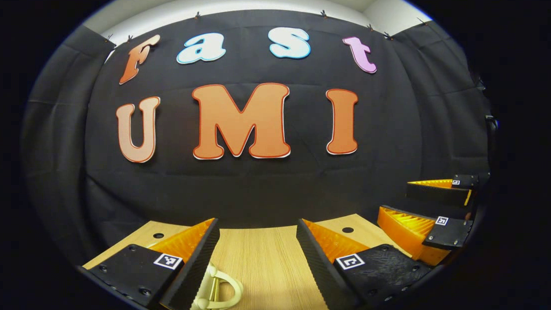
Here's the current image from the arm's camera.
How far does the camera sit from pixel column 395, row 138 in mm? Use a full sentence.

In camera coordinates, pixel column 395, row 138 has a depth of 753 millimeters.

Find the black cloth wall. Give the pixel, then the depth in mm.

column 249, row 189, 643 millimeters

